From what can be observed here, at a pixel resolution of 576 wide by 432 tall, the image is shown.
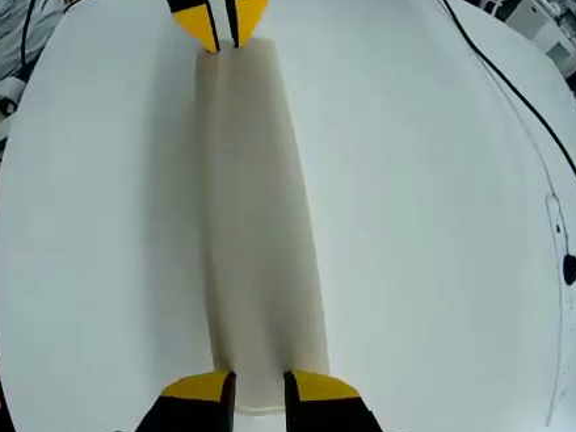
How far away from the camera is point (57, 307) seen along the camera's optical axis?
5.04 inches

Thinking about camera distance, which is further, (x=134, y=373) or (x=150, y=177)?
(x=150, y=177)

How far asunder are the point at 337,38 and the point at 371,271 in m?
0.214

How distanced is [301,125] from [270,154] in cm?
5.6

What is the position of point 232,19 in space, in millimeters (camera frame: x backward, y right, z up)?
(-141, -31, 127)

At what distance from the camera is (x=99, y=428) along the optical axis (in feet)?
0.356

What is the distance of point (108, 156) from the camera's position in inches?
6.38

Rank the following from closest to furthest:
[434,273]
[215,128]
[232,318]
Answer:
[232,318]
[215,128]
[434,273]

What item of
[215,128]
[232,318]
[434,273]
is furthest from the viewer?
[434,273]

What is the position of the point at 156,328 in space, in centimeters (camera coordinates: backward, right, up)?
(-13.7, -7.5, -6.4)

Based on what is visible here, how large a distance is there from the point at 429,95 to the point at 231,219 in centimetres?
22.1

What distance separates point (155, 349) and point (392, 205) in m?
0.177

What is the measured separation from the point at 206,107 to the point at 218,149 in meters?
0.032

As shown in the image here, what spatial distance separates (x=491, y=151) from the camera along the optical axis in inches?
8.57

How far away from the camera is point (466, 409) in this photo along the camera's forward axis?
146 mm

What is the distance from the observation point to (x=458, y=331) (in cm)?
16.2

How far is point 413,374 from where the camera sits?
0.150m

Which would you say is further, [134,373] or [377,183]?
[377,183]

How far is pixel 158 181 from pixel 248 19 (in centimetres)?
12.1

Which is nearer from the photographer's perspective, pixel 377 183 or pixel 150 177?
pixel 150 177

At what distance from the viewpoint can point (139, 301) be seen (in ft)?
0.459

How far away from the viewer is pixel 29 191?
14.6 centimetres

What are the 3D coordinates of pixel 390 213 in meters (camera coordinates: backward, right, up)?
(-0.178, 0.069, 0.003)
